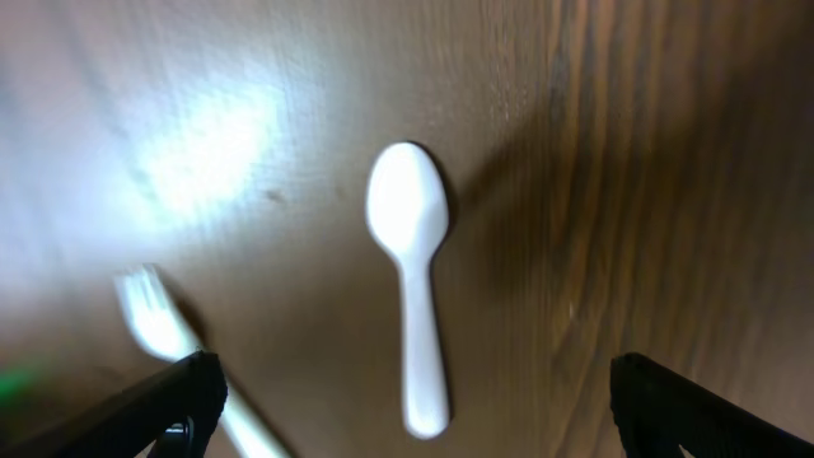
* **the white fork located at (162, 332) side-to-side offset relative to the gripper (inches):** 5.3 to the left
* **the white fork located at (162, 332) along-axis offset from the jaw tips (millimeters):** 104
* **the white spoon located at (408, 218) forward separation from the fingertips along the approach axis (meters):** 0.097
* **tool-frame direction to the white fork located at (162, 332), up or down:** down
